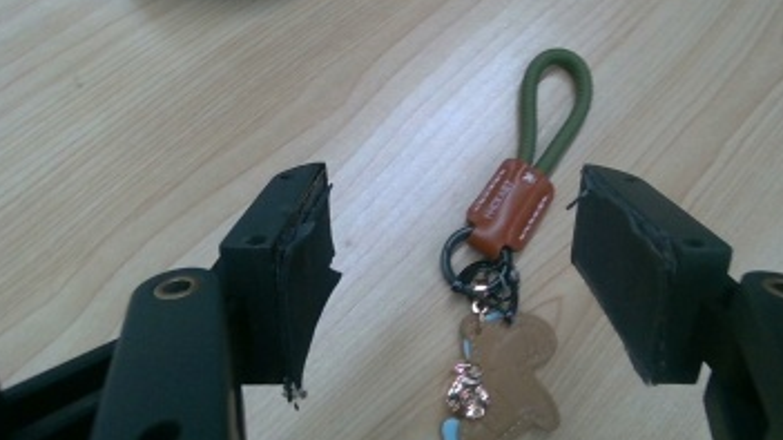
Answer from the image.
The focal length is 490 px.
In reality, the tan leather charm @ (511, 204) is 25 mm wide.
Based on the photo, the length of the tan leather charm @ (511, 204) is estimated at 40 mm.
